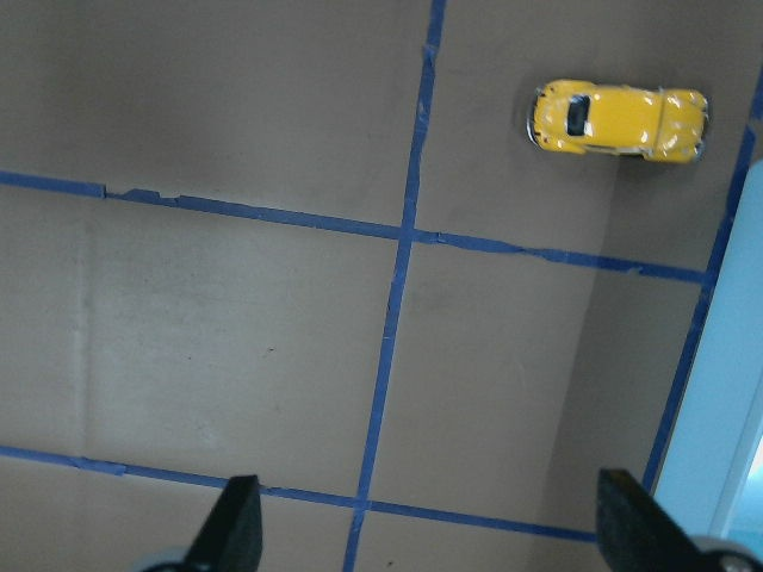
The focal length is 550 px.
Lateral offset direction of the yellow beetle car relative to the TCP: left or right? right
After a 10 cm push forward along its pointing axis, is the end effector still shy of the yellow beetle car? (yes/no) yes
